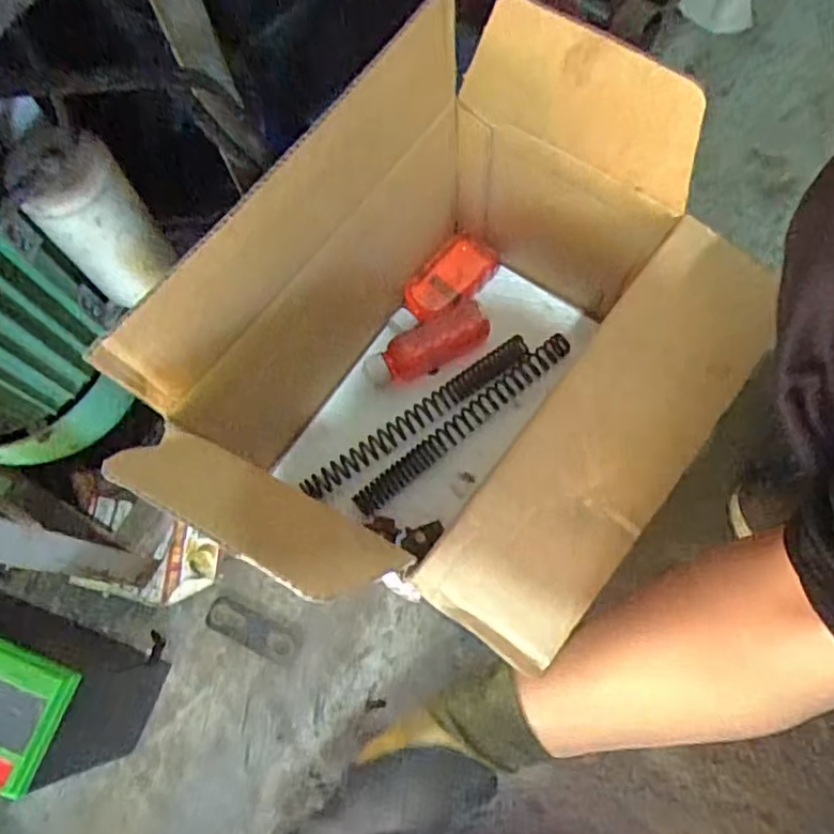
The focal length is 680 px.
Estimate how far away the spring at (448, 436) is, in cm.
62.8
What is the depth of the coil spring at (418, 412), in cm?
62.9
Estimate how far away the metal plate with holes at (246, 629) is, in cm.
59.7
